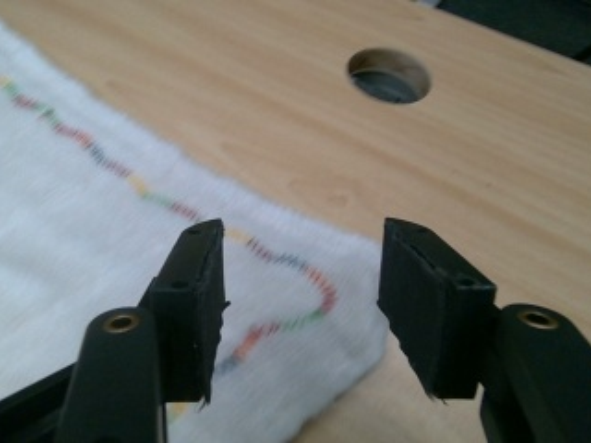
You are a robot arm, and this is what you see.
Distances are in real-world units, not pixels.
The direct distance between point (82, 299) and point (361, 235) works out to 0.117 m.
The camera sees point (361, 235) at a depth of 0.179 m.
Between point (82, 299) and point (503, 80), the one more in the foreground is point (82, 299).
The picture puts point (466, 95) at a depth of 0.238 m.
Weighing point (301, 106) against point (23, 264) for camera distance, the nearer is point (23, 264).
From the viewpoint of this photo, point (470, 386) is 0.075 m away.
